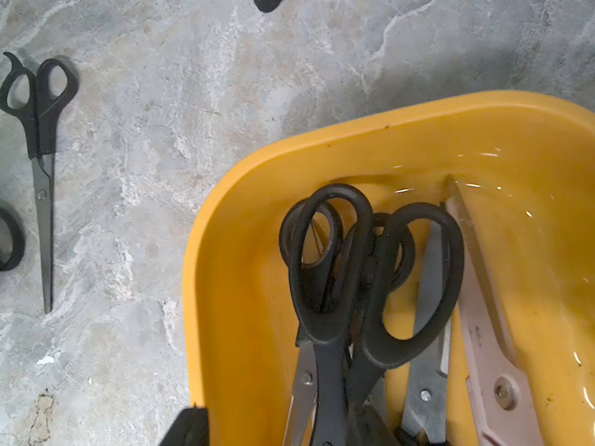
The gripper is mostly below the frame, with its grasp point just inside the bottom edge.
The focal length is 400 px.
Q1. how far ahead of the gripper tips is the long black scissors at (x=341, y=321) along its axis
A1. 6.3 centimetres.

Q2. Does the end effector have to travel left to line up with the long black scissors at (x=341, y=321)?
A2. No.

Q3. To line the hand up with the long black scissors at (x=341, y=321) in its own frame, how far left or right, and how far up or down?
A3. Right 2.8 centimetres, then down 2.7 centimetres.

